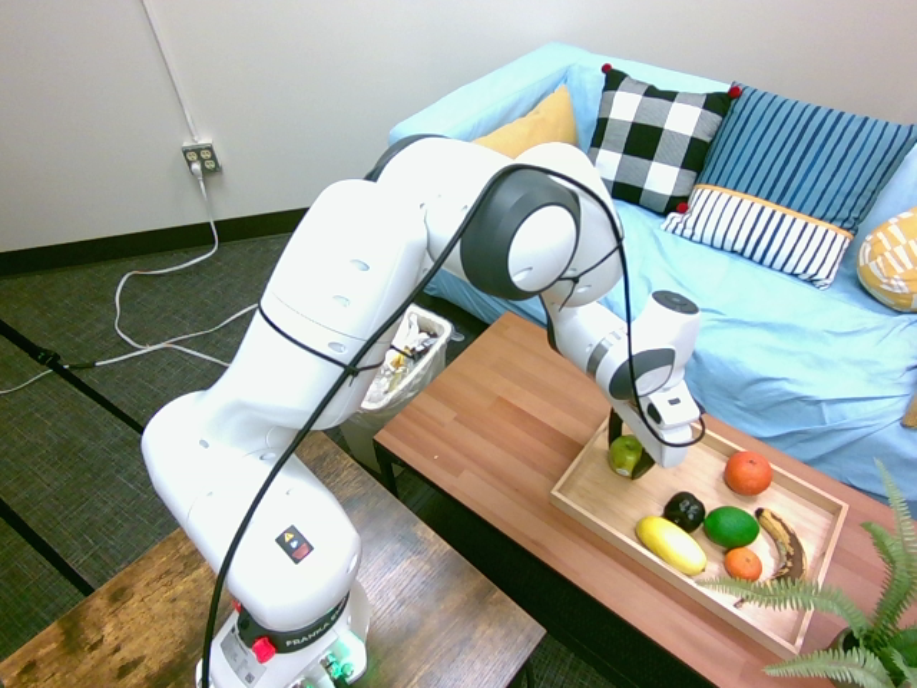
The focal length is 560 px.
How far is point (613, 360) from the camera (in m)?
0.754
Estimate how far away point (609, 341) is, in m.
0.766
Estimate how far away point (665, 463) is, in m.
0.850
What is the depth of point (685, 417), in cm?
82.1
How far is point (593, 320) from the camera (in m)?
0.798
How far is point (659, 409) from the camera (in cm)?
82.5
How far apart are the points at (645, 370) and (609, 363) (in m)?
0.047
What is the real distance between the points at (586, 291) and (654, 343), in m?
0.215
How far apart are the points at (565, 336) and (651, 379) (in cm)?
13.2
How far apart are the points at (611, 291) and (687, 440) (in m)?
0.354
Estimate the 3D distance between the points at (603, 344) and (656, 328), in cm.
7.4
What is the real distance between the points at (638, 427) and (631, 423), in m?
0.021
